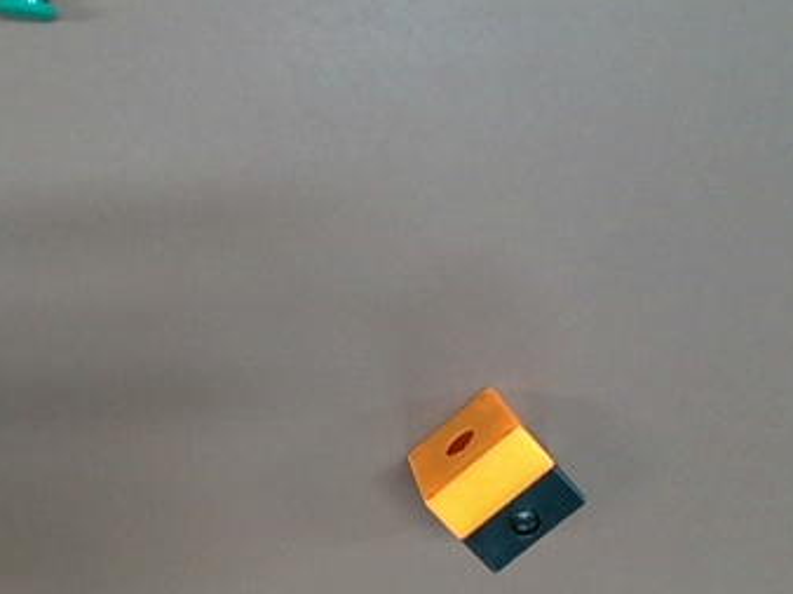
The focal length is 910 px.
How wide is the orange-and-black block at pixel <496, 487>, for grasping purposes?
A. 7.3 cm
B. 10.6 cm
A. 7.3 cm
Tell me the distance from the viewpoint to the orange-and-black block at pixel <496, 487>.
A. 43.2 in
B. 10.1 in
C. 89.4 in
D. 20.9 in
D. 20.9 in
